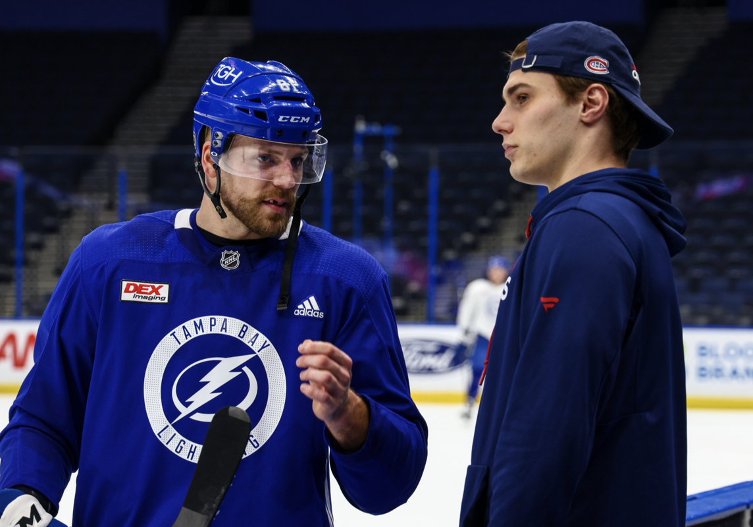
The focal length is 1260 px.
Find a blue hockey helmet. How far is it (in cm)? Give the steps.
Location: (258, 119)
Endpoints: (201, 92), (326, 152)
Span in pixels = √((326 - 201)² + (152 - 92)²) = 139 px
True span ≈ 22.4 cm
Distance from the camera = focal length · true span / span in pixels = 1260 · 22.4 / 139 = 203.1 cm
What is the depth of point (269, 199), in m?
1.994
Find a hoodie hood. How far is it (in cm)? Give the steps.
Location: (630, 191)
Endpoints: (550, 192), (681, 213)
Span in pixels = √((681 - 550)² + (213 - 192)²) = 133 px
True span ≈ 18.9 cm
Distance from the camera = focal length · true span / span in pixels = 1260 · 18.9 / 133 = 179.1 cm
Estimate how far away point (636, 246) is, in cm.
170.0
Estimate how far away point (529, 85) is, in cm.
185.7
